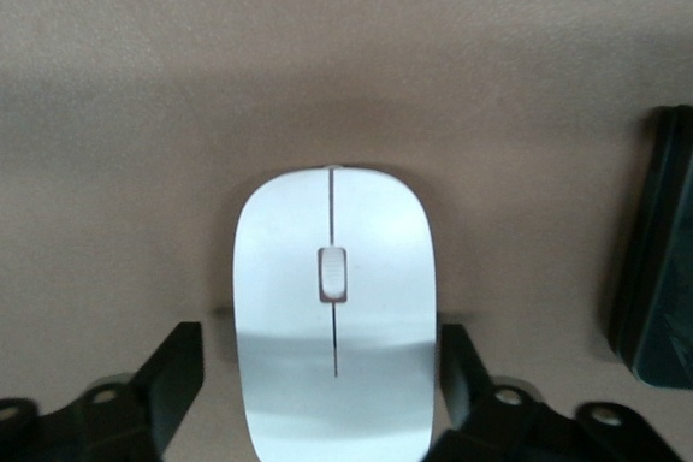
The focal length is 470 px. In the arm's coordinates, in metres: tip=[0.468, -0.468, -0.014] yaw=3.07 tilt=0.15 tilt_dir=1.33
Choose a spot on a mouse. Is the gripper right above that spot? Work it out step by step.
Mouse: at (332, 312)
Where the gripper would land: (321, 355)
Gap right in the picture ≈ 0.008 m
Gap up in the picture ≈ 0.035 m
Picture right, in the arm's axes = (cos(yaw), sin(yaw)) = (cos(3.07), sin(3.07)) = (-0.997, 0.072)
Picture up, in the arm's axes = (-sin(yaw), cos(yaw)) = (-0.072, -0.997)
Move = gap right * picture right + gap up * picture up = 0.008 * (-0.997, 0.072) + 0.035 * (-0.072, -0.997) = (-0.010, -0.034) m
Target = tip + move = (0.468, -0.468) + (-0.010, -0.034) = (0.458, -0.502) m
Distance to move = sqrt((-0.010)^2 + (-0.034)^2) = 0.035 m
Lined up (within 0.02 m)? 0.035 >= 0.02, so no
